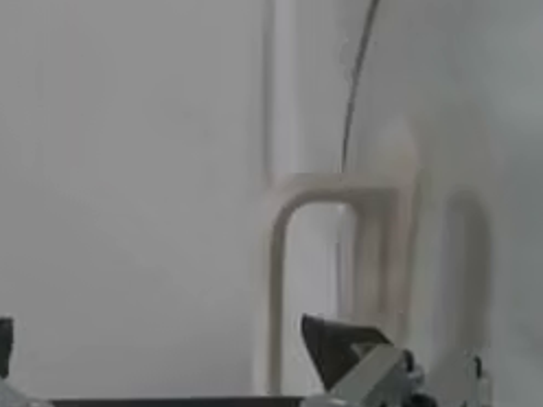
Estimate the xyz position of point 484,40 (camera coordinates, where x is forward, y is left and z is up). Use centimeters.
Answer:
(25.6, -6.8, 5.4)

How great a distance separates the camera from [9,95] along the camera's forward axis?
23.53 inches

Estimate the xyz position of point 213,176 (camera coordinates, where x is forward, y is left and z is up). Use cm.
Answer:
(64.9, 5.4, 2.5)

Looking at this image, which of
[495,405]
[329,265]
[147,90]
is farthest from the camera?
[147,90]

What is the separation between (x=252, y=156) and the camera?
651 mm

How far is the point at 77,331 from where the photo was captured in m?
0.66

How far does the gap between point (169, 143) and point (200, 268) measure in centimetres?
11.8

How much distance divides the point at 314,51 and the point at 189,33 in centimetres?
18.0

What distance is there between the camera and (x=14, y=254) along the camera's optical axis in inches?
24.75

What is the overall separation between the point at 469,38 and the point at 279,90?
322 mm

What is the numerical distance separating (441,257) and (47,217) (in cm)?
42.3

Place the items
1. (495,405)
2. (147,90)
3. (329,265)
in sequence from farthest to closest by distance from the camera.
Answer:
(147,90), (329,265), (495,405)

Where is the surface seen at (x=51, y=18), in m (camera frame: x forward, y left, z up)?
(0.591, 0.188, 0.159)

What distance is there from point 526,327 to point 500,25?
9.4 cm

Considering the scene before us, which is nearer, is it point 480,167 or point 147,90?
point 480,167

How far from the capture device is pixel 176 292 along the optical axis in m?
0.67

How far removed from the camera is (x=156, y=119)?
0.63 metres

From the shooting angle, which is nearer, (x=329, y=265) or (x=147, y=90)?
(x=329, y=265)

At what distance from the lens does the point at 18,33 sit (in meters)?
0.59

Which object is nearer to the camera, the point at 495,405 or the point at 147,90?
the point at 495,405

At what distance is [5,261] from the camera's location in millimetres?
629

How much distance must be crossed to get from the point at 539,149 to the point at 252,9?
43.1 centimetres

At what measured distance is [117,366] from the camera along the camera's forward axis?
0.67m
